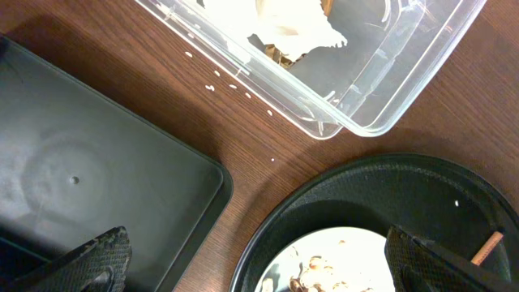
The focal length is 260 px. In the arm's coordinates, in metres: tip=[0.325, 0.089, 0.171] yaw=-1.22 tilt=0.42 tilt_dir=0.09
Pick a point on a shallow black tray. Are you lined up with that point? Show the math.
Shallow black tray: pixel (89, 162)
Going straight down, the gripper lands at: (238, 169)
Error right in the image ≈ -0.145 m
Error up in the image ≈ 0.008 m
Image right, in the arm's axes = (cos(yaw), sin(yaw)) = (cos(-1.22), sin(-1.22)) = (0.344, -0.939)
Image up, in the arm's axes = (-sin(yaw), cos(yaw)) = (0.939, 0.344)
Move = error right × image right + error up × image up = -0.145 × (0.344, -0.939) + 0.008 × (0.939, 0.344) = (-0.042, 0.139) m
Target = tip + move = (0.325, 0.089) + (-0.042, 0.139) = (0.283, 0.228) m
Distance to move = √((-0.042)² + 0.139²) = 0.145 m
Lined up (within 0.02 m)? 0.145 ≥ 0.02, so no
